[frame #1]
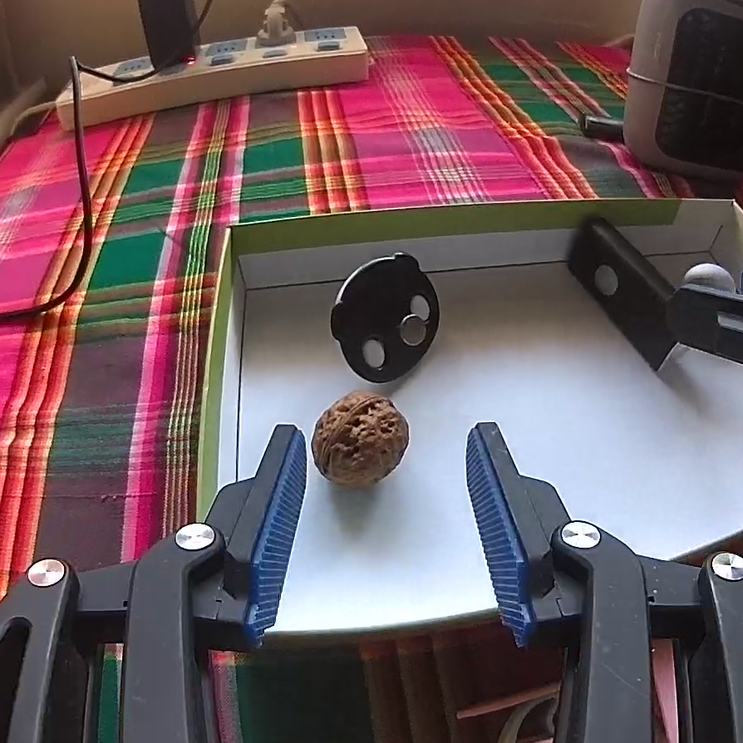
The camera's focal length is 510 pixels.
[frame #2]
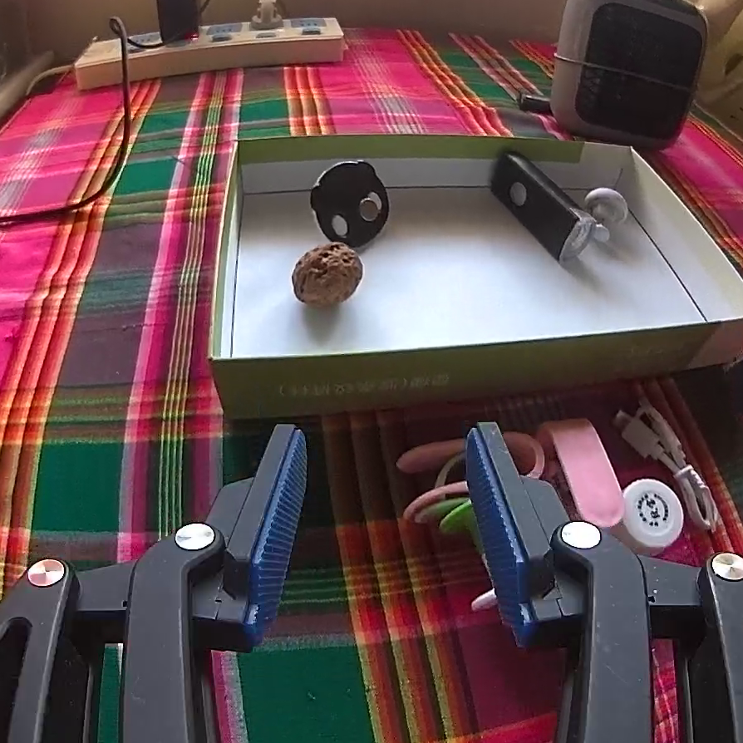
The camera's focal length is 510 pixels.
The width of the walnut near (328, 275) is 1.2in.
